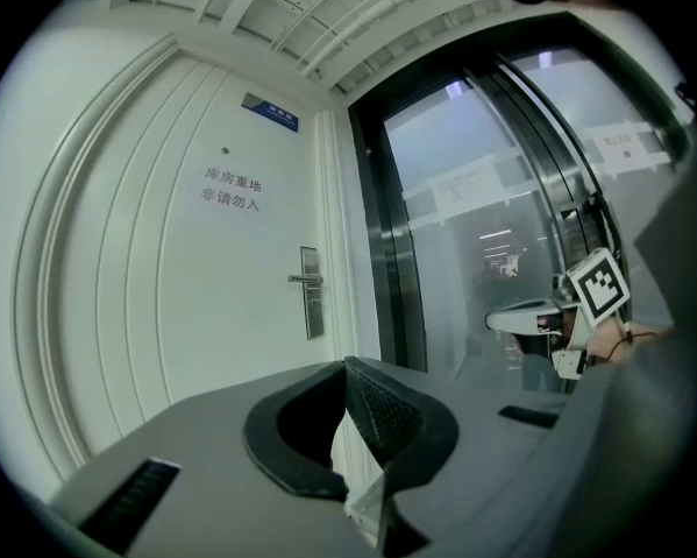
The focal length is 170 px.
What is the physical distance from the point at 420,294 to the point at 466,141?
853 mm

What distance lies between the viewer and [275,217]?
565 millimetres

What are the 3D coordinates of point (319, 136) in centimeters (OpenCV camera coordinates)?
(-15.4, -76.4, 77.7)

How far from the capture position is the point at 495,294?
62.6cm

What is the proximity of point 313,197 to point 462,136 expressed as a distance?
86.4 cm

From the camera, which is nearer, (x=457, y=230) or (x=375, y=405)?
(x=375, y=405)

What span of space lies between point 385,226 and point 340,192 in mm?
317

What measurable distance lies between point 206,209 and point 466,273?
1.008m

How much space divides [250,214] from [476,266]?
916 mm

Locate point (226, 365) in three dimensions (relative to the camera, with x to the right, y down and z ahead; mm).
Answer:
(-320, 230, 380)

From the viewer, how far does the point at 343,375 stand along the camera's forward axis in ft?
0.322

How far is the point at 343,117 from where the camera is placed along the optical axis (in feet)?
3.298

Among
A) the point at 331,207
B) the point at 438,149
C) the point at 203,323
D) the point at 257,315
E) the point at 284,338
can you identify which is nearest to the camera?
the point at 203,323

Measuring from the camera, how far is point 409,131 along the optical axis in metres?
0.898

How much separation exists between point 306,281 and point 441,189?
81.1 centimetres

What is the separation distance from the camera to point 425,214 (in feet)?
2.794

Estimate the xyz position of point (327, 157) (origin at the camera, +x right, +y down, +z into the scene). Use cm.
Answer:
(-10.3, -60.7, 76.7)

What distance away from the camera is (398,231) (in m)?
0.941

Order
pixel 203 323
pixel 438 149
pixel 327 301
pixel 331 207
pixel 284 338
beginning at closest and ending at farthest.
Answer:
pixel 203 323, pixel 284 338, pixel 327 301, pixel 331 207, pixel 438 149

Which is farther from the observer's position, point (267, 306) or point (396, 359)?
point (396, 359)

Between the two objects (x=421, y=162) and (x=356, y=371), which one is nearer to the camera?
(x=356, y=371)

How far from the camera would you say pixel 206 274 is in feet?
1.261

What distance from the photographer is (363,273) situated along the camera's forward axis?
2.739 feet
